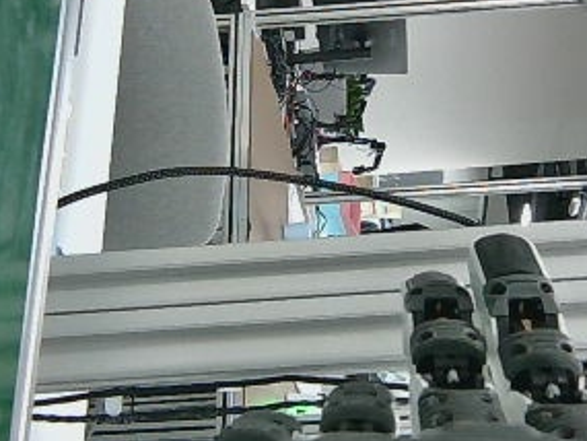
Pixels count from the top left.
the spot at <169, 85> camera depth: 1.487 meters
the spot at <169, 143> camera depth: 1.476 meters
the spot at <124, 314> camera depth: 0.469 meters
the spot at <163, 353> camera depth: 0.465 meters
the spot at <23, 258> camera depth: 0.324 meters
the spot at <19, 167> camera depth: 0.323 meters
